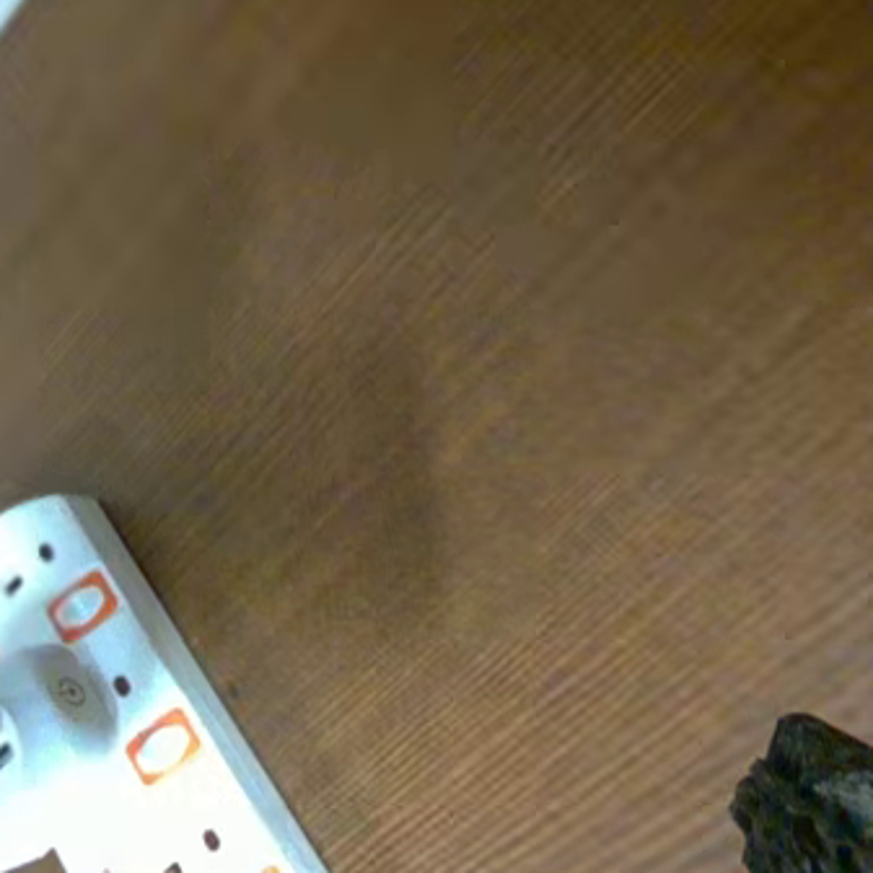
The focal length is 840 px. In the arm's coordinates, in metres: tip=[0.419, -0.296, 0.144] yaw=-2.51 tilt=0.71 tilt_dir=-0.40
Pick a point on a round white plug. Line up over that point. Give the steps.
Round white plug: at (55, 695)
Going straight down, the gripper lands at: (591, 650)
Gap right in the picture ≈ -0.145 m
Gap up in the picture ≈ -0.014 m
Picture right, in the arm's axes = (cos(yaw), sin(yaw)) = (cos(-2.51), sin(-2.51)) = (-0.807, -0.590)
Picture up, in the arm's axes = (-sin(yaw), cos(yaw)) = (0.590, -0.807)
Move = gap right * picture right + gap up * picture up = -0.145 * (-0.807, -0.590) + (-0.014) * (0.590, -0.807) = (0.109, 0.097) m
New position = tip + move = (0.419, -0.296) + (0.109, 0.097) = (0.528, -0.199) m
Length of the move = sqrt(0.109^2 + 0.097^2) = 0.146 m
Already lined up (within 0.02 m)? 0.146 >= 0.02, so no
